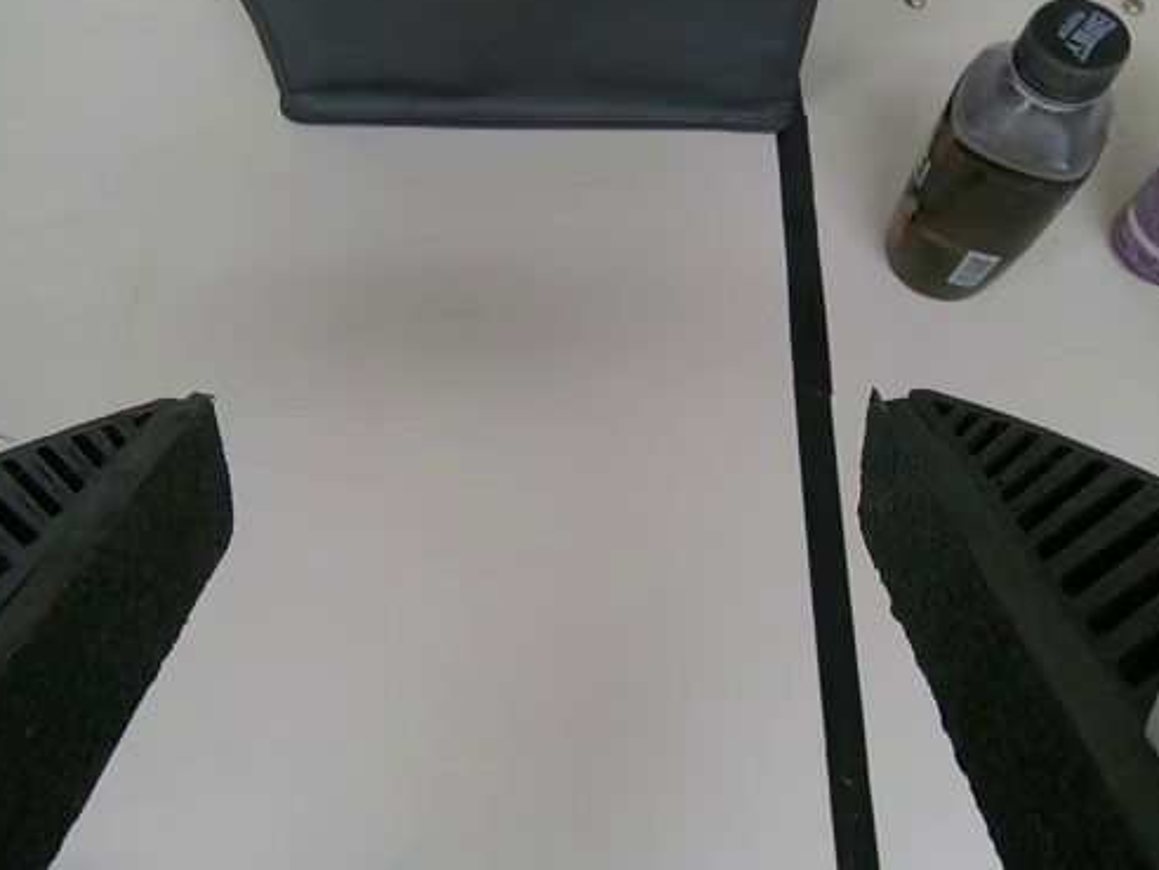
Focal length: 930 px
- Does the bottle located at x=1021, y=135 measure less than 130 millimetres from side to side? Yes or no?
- Yes.
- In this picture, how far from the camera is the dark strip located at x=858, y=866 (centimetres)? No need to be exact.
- 38 centimetres.
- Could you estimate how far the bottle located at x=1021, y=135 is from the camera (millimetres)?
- 383 millimetres.
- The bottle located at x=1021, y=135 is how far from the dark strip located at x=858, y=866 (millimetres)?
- 311 millimetres.
